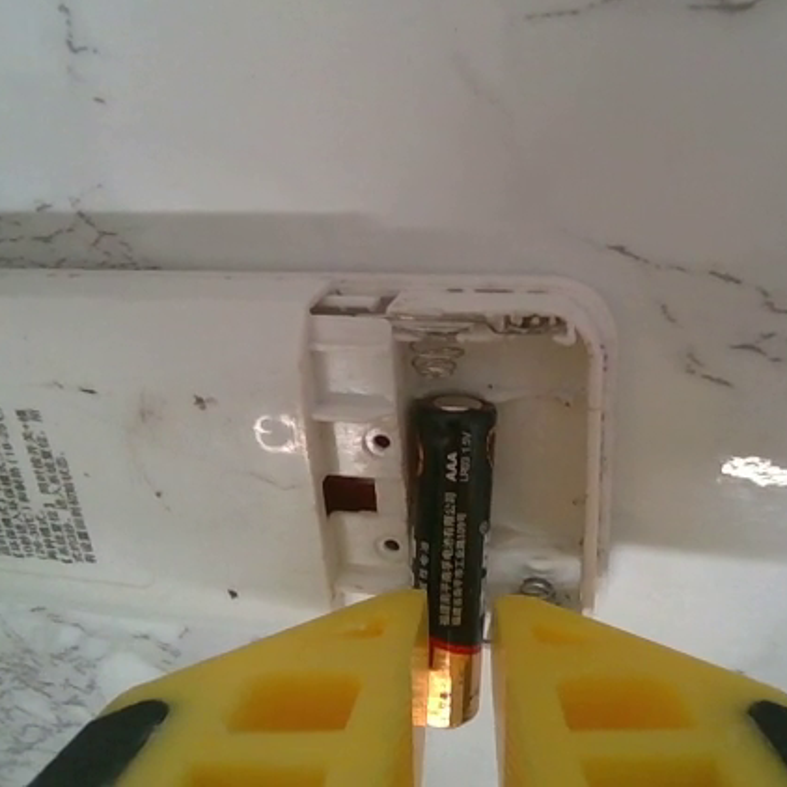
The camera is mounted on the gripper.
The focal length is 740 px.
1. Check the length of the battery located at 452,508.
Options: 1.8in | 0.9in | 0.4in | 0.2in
1.8in
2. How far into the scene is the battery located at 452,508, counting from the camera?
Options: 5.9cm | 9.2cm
9.2cm
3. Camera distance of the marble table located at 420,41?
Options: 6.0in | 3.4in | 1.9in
3.4in
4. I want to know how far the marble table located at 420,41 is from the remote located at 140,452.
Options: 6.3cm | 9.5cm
6.3cm
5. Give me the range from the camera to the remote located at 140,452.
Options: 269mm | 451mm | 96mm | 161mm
96mm
